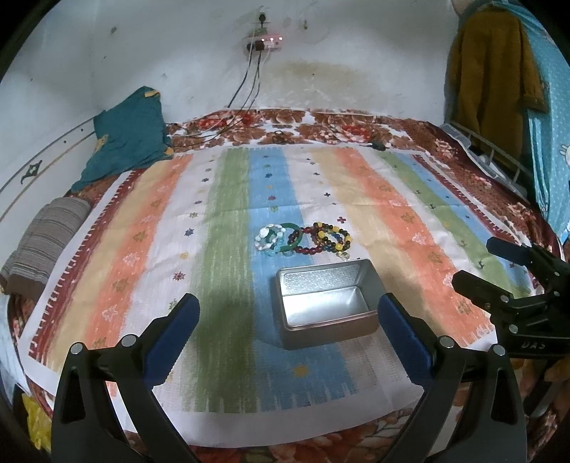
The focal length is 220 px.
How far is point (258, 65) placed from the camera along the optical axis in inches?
32.38

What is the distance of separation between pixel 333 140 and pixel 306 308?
77.7 cm

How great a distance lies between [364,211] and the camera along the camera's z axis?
0.507 metres

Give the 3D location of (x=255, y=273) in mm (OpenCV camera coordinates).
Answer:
(-57, 66, 370)

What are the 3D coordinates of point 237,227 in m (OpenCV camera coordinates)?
(-0.110, -0.016, 0.456)

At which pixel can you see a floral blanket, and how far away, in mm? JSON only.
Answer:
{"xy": [292, 128], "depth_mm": 914}

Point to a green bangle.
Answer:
(292, 238)

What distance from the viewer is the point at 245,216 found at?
0.485m

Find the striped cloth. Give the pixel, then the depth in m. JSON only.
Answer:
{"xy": [221, 228], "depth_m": 0.450}

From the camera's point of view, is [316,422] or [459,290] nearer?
[459,290]

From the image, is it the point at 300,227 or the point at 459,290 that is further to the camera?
the point at 300,227

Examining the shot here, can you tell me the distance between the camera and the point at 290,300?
32.9 centimetres

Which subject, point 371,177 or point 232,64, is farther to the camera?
point 232,64

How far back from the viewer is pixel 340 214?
0.493m

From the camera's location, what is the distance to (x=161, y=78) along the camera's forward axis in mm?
759

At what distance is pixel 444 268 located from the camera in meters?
0.380

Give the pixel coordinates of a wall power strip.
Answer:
(264, 40)

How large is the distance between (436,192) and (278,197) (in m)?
0.556

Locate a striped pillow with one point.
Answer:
(46, 235)

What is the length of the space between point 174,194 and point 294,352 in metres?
0.505

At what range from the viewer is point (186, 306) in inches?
3.77

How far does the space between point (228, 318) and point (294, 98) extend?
3.483ft

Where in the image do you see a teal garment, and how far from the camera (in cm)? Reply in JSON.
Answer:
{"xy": [128, 135], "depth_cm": 70.0}
